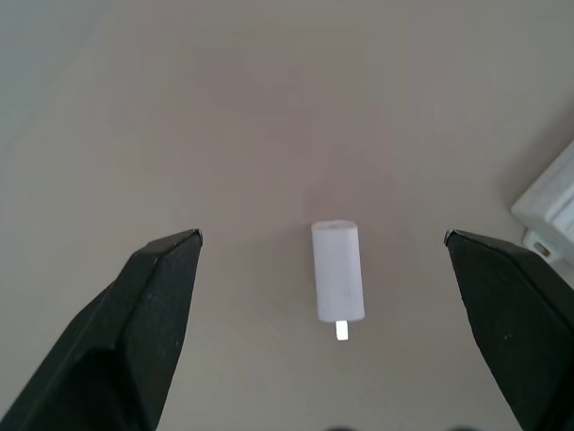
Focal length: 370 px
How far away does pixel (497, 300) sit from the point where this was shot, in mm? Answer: 78
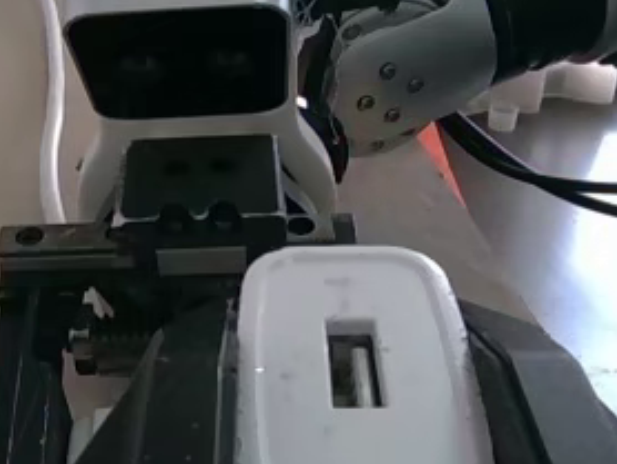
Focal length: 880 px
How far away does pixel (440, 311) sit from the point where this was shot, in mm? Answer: 89
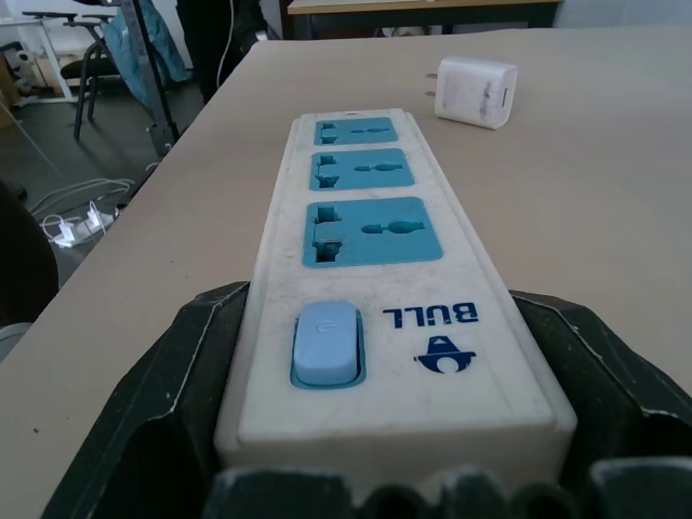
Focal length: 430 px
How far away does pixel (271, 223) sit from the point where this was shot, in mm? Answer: 119
